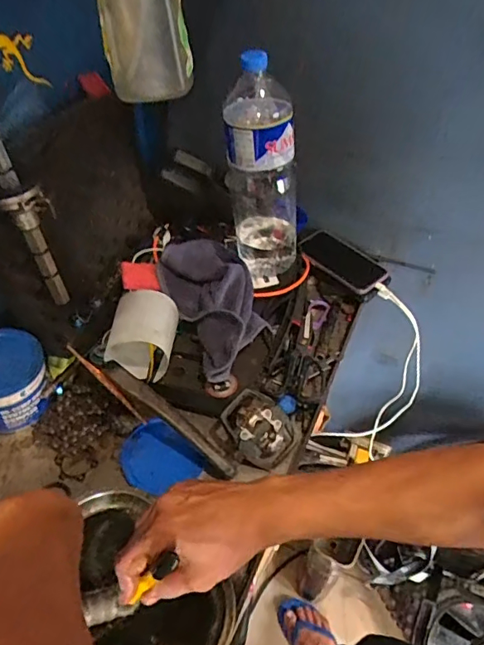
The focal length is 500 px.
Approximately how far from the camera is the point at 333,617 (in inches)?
48.93

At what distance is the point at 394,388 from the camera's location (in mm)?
1122

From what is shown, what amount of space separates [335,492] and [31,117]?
22.04 inches

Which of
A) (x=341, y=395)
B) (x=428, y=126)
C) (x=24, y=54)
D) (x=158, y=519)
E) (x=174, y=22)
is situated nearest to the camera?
(x=174, y=22)

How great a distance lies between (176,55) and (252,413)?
1.318ft

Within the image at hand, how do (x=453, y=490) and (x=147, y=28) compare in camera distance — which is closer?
(x=147, y=28)

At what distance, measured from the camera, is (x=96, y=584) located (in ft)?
1.69

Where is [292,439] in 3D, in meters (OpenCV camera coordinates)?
(0.063, 0.147, 0.624)

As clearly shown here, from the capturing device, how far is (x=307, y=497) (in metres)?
0.42

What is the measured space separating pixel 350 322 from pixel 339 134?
0.942 ft

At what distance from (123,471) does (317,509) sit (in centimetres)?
28.8

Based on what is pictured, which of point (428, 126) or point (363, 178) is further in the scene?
point (363, 178)

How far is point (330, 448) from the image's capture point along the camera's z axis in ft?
4.09

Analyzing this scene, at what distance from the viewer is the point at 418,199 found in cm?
82.6

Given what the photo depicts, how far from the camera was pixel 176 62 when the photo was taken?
354 millimetres

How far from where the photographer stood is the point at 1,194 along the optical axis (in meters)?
0.54

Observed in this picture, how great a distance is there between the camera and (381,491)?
1.364ft

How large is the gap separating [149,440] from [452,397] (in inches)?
26.09

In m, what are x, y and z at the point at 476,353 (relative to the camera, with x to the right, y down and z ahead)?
(0.441, 0.058, 0.935)

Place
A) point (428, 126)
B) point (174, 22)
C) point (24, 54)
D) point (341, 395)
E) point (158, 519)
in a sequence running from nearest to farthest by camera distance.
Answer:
point (174, 22) → point (158, 519) → point (24, 54) → point (428, 126) → point (341, 395)

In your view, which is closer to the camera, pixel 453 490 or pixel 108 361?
pixel 453 490

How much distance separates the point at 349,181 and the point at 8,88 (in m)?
0.53

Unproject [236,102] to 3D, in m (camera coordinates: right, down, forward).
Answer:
(-0.007, -0.293, 0.662)
